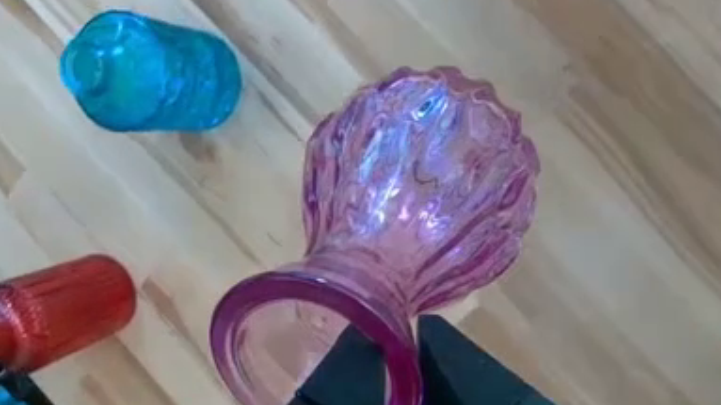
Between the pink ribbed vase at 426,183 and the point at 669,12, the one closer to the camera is the pink ribbed vase at 426,183.
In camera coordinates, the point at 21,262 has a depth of 46 cm.
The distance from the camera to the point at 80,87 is 30 cm.
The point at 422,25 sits 36 cm from the camera.
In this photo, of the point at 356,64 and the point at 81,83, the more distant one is the point at 356,64.
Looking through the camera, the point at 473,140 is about 14 cm away.
